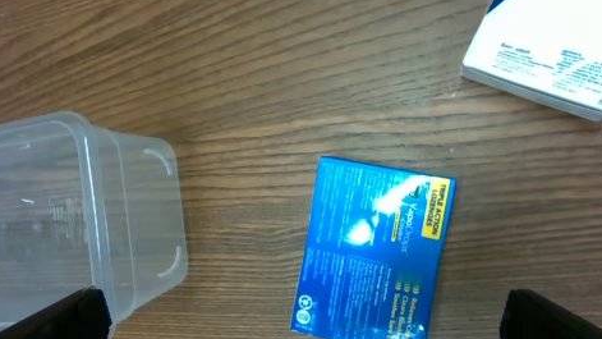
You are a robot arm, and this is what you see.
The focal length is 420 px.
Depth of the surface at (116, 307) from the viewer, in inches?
8.9
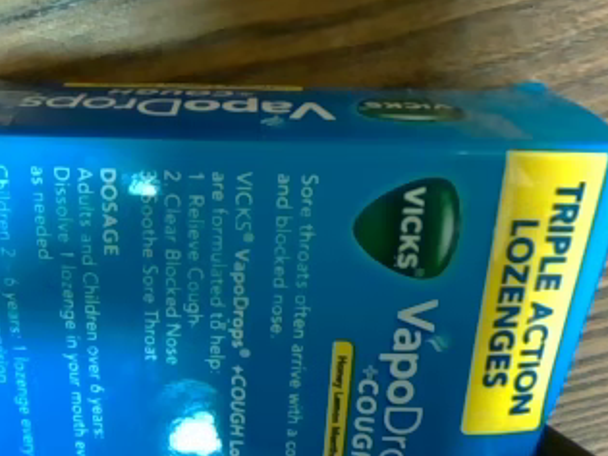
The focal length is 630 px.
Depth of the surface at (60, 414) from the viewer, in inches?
2.9
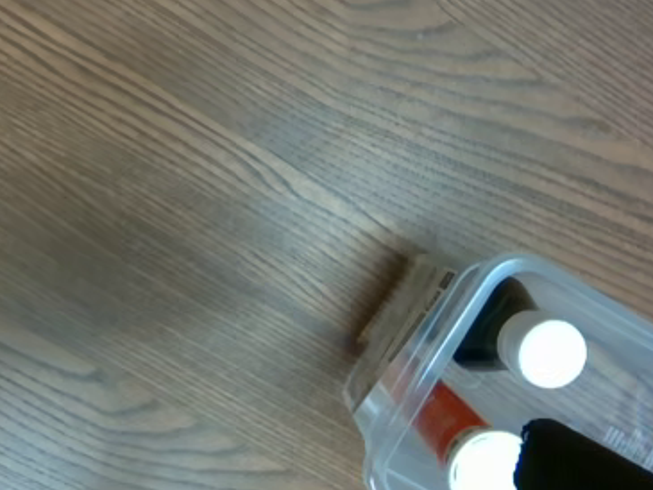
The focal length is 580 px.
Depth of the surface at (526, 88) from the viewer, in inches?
14.4
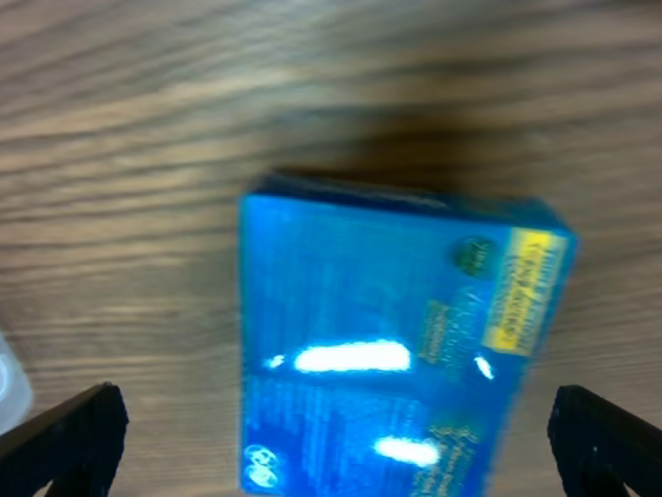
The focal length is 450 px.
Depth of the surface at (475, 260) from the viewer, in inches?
4.4
